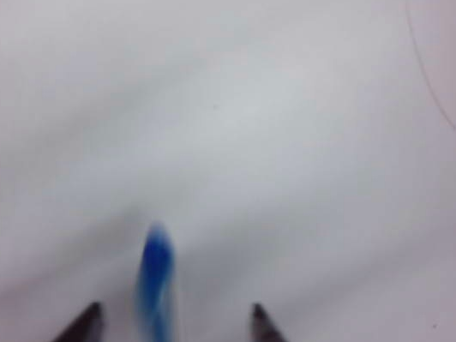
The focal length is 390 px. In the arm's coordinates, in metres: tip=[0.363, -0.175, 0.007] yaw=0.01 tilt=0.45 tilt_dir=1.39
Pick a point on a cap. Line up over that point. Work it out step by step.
Cap: pixel (157, 285)
Going straight down, the gripper lands at: (176, 250)
Error right in the image: about -0.007 m
Error up in the image: about -0.013 m
Image right, in the arm's axes = (cos(yaw), sin(yaw)) = (cos(0.01), sin(0.01)) = (1.000, 0.010)
Image up, in the arm's axes = (-sin(yaw), cos(yaw)) = (-0.010, 1.000)
Move = error right * image right + error up * image up = -0.007 * (1.000, 0.010) + (-0.013) * (-0.010, 1.000) = (-0.007, -0.013) m
New position = tip + move = (0.363, -0.175) + (-0.007, -0.013) = (0.356, -0.188) m
Length of the move = sqrt((-0.007)^2 + (-0.013)^2) = 0.015 m
Lined up to begin with (within 0.02 m)? 0.015 < 0.02, so yes
